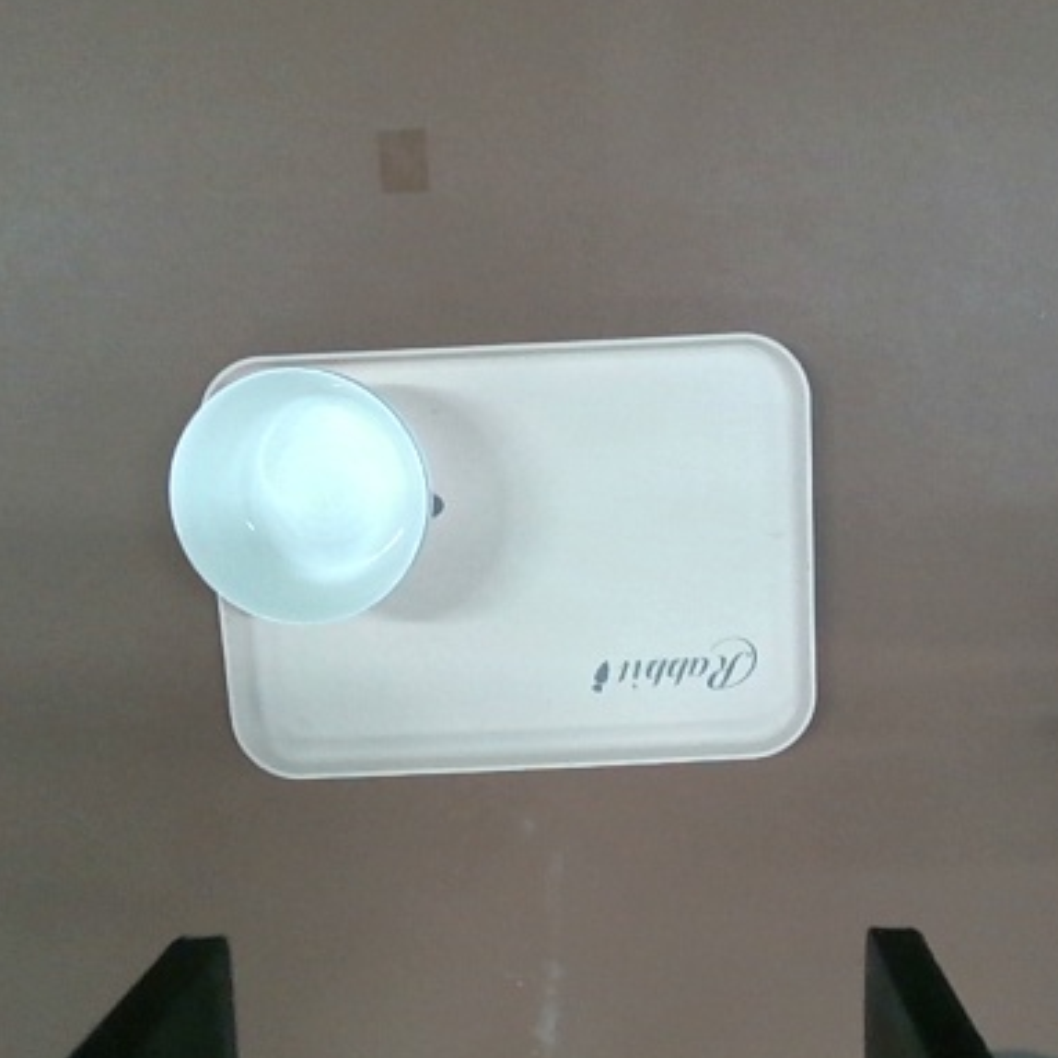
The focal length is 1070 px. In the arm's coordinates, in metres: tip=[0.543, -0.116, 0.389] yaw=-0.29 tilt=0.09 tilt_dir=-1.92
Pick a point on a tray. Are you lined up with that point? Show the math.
Tray: at (617, 567)
Going straight down, the gripper lands at: (606, 533)
Offset right in the picture ≈ 0.005 m
Offset up in the picture ≈ -0.017 m
Picture right, in the arm's axes = (cos(yaw), sin(yaw)) = (cos(-0.29), sin(-0.29)) = (0.958, -0.286)
Picture up, in the arm's axes = (-sin(yaw), cos(yaw)) = (0.286, 0.958)
Move = offset right · picture right + offset up · picture up = 0.005 · (0.958, -0.286) + (-0.017) · (0.286, 0.958) = (0.000, -0.018) m
New position = tip + move = (0.543, -0.116) + (0.000, -0.018) = (0.543, -0.134) m
Length of the move = √(0.000² + (-0.018)²) = 0.018 m
Lined up (within 0.02 m)? 0.018 < 0.02, so yes
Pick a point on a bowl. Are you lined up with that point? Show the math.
Bowl: at (296, 493)
Going straight down, the gripper lands at: (606, 533)
Offset right in the picture ≈ -0.155 m
Offset up in the picture ≈ 0.026 m
Picture right, in the arm's axes = (cos(yaw), sin(yaw)) = (cos(-0.29), sin(-0.29)) = (0.958, -0.286)
Picture up, in the arm's axes = (-sin(yaw), cos(yaw)) = (0.286, 0.958)
Move = offset right · picture right + offset up · picture up = -0.155 · (0.958, -0.286) + 0.026 · (0.286, 0.958) = (-0.141, 0.069) m
New position = tip + move = (0.543, -0.116) + (-0.141, 0.069) = (0.402, -0.047) m
Length of the move = √((-0.141)² + 0.069²) = 0.157 m
Lined up (within 0.02 m)? 0.157 ≥ 0.02, so no
